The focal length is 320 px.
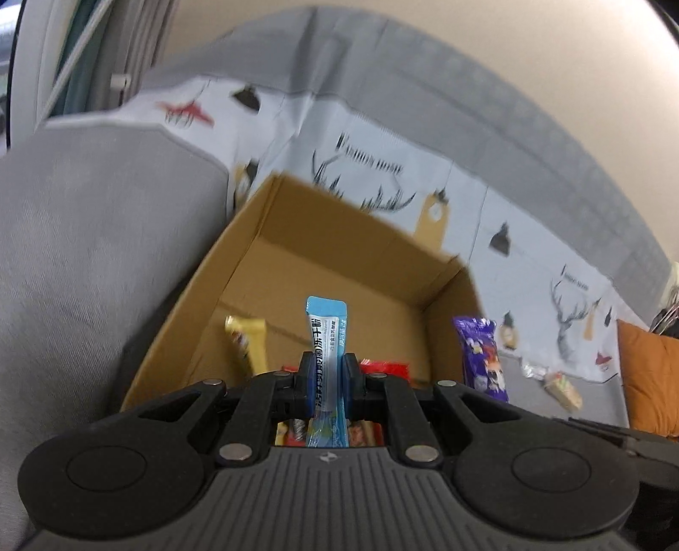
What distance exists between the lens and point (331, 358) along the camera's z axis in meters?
0.146

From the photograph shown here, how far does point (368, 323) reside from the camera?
1.304 feet

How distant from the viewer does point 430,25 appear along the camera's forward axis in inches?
22.52

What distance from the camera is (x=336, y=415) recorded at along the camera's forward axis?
0.424ft

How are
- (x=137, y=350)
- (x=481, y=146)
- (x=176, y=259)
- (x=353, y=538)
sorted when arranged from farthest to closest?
(x=481, y=146) > (x=176, y=259) > (x=137, y=350) > (x=353, y=538)

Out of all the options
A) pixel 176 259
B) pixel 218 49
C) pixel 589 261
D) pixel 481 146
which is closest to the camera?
pixel 176 259

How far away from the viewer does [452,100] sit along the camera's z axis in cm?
54.3

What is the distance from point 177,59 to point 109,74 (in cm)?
18.6

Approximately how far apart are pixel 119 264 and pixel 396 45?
2.025 ft

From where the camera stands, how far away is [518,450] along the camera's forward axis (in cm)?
5.5

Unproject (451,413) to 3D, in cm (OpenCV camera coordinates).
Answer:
(3.0, 3.7, 7.7)

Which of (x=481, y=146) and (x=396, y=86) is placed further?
(x=481, y=146)

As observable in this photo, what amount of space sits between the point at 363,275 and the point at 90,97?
70.3cm

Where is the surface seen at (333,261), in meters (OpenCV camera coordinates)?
(-0.008, -0.019, 0.423)

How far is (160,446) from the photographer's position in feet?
0.180

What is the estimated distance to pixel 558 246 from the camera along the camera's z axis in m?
0.640

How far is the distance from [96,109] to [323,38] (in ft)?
1.683

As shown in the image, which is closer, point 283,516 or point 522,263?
point 283,516

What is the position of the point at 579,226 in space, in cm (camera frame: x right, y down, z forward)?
(61.7, -13.1, 64.2)

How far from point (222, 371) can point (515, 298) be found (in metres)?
0.582

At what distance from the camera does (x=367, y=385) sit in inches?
4.14

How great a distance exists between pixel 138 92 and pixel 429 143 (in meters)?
0.580
